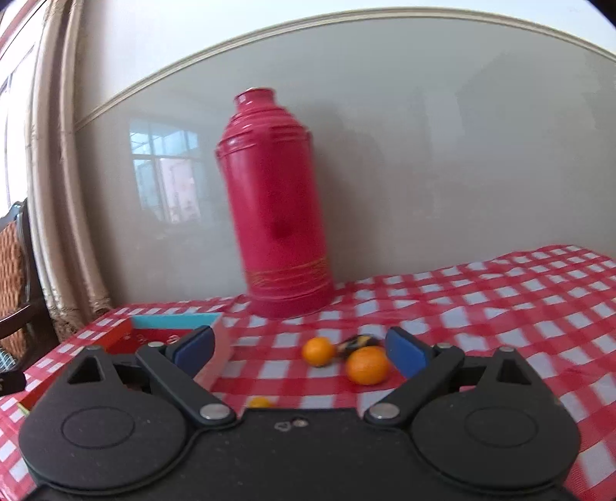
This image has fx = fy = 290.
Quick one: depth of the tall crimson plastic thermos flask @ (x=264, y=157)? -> about 37.0 cm
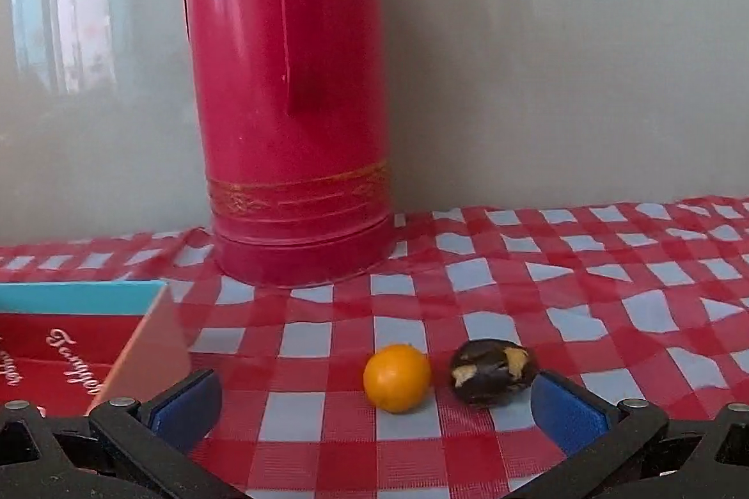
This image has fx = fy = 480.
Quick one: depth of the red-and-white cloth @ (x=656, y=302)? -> about 28.2 cm
